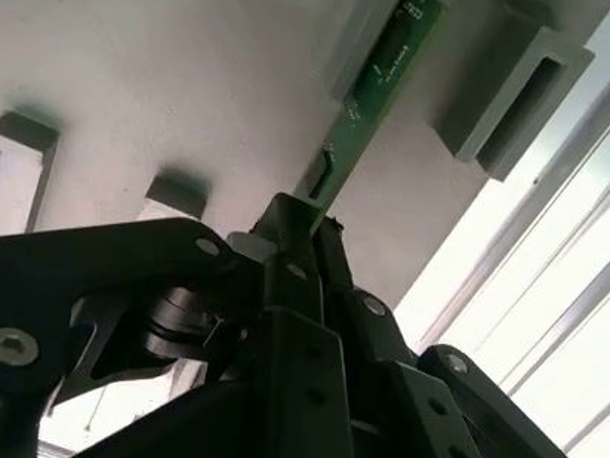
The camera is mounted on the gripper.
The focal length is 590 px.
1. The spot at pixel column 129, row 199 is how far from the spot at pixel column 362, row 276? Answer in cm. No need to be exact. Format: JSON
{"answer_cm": 8}
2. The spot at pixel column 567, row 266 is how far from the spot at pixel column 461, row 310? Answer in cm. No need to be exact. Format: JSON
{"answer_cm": 4}
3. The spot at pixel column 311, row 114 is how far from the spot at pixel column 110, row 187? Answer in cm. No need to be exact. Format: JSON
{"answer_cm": 6}
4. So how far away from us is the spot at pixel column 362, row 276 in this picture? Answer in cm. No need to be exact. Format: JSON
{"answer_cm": 19}
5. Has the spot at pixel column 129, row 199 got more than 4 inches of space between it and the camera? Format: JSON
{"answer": true}
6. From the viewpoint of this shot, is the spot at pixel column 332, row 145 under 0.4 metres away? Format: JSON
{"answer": true}
